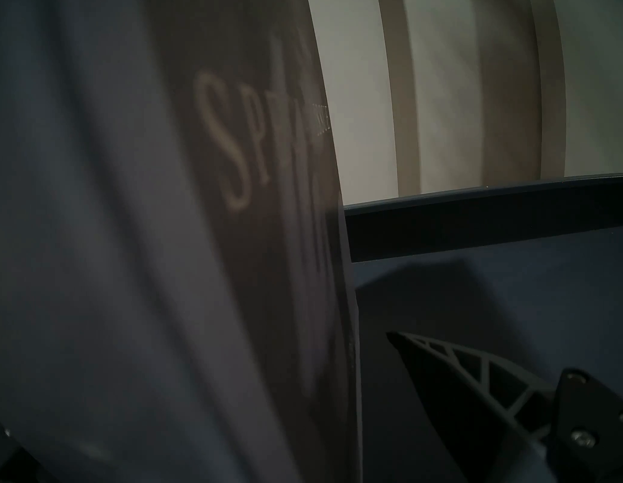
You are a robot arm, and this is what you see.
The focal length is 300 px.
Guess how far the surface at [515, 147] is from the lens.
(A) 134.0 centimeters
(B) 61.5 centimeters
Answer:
A
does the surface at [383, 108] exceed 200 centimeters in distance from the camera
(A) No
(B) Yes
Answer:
A
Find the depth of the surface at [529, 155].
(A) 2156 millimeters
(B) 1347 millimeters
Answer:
B
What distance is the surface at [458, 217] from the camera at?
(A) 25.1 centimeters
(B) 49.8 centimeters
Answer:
A
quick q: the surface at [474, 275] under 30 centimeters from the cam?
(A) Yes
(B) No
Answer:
A
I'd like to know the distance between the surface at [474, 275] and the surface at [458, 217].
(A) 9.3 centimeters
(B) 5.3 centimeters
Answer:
B
